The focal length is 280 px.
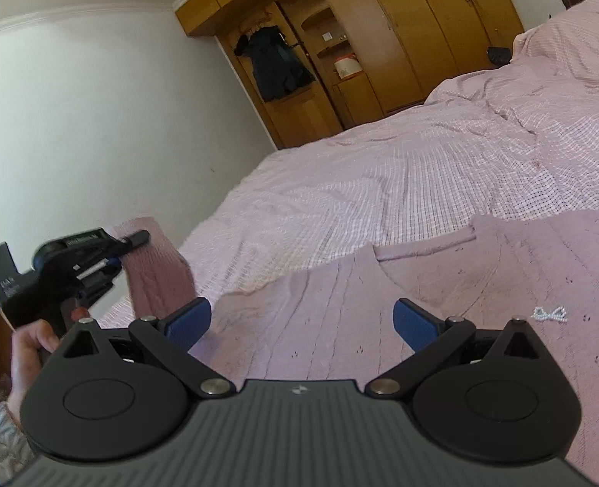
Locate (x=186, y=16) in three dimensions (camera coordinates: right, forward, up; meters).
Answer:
(-1.430, 2.557, 2.840)

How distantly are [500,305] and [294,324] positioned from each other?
0.23 m

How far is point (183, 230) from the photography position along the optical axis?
7.410 feet

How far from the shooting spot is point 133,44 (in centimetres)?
197.5

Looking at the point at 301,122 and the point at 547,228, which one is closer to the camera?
the point at 547,228

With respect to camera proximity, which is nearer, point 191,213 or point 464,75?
point 464,75

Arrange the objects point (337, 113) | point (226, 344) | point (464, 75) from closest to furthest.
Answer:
point (226, 344), point (464, 75), point (337, 113)

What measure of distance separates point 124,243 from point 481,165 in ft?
1.89

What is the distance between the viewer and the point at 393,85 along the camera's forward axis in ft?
7.80

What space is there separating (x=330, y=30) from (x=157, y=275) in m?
3.57

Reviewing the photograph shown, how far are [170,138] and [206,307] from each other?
2640 millimetres

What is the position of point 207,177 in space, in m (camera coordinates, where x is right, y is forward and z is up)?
(-0.886, 2.612, 0.635)

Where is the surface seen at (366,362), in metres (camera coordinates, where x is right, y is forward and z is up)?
(0.060, 0.240, -0.108)

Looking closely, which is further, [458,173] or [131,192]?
[131,192]

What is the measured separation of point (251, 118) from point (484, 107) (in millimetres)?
3249

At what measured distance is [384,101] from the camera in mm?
2501

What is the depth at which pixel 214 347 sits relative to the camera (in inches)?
14.29

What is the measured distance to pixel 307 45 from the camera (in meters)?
2.94

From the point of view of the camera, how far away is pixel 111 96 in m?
1.77

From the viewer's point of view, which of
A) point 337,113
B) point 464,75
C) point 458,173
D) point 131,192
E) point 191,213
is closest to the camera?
point 458,173

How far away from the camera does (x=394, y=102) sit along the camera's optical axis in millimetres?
2471

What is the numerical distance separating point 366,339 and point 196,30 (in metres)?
3.94

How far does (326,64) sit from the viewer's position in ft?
9.68
